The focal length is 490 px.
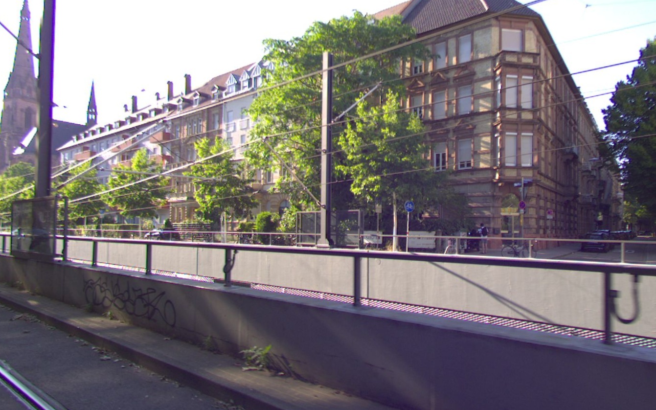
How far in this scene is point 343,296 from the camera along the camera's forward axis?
14951mm

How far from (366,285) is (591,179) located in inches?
2179

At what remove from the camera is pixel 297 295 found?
1680cm

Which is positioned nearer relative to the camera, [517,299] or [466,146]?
[517,299]

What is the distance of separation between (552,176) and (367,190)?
21.4 meters

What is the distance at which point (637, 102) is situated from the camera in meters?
35.6

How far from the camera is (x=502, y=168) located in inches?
1214

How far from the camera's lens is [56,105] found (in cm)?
1095

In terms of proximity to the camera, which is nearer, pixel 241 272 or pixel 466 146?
pixel 241 272

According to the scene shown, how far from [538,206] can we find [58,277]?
3245 centimetres

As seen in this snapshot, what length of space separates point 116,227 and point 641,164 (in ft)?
208

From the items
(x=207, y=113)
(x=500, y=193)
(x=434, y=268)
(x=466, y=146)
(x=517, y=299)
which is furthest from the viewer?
(x=207, y=113)

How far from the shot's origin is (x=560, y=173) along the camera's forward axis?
42.9m

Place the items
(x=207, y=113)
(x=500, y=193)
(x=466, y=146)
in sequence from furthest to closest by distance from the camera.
(x=207, y=113) > (x=466, y=146) > (x=500, y=193)

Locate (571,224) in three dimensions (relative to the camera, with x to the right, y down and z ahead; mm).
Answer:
(24862, 1912, 47751)

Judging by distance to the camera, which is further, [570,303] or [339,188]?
[339,188]

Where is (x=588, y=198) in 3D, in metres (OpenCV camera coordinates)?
(32.88, -0.83, 58.67)

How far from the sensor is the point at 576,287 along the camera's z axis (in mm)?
9945

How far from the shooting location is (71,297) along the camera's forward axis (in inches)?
338

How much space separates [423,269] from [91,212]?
56.6m

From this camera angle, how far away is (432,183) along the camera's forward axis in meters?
25.9

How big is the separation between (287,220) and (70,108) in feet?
105

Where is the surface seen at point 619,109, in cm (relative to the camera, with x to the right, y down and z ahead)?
(2379, -757, 3784)
